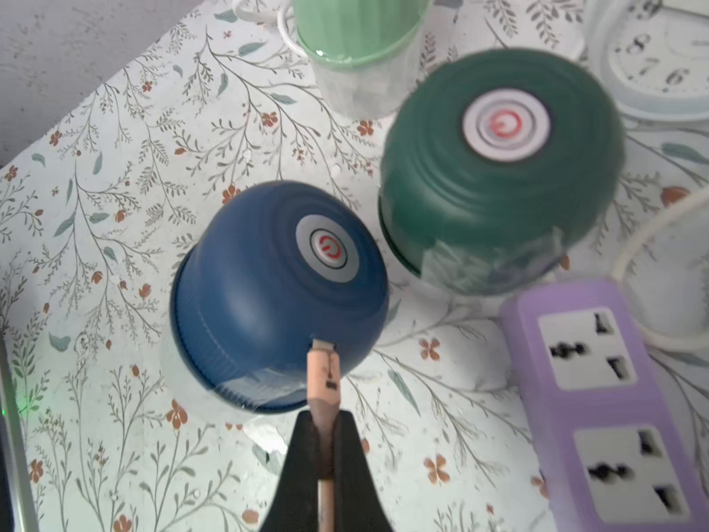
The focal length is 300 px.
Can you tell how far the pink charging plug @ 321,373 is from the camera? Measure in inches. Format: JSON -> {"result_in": 3.0}
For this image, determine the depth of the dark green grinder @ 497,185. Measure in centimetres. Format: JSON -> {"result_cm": 10.1}
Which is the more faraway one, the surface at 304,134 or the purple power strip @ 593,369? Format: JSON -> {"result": "surface at 304,134"}
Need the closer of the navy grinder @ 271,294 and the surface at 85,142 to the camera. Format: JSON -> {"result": "navy grinder @ 271,294"}
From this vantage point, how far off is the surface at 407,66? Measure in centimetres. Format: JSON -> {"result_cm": 21.2}
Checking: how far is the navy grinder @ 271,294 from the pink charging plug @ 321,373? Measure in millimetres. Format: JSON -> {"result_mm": 28}
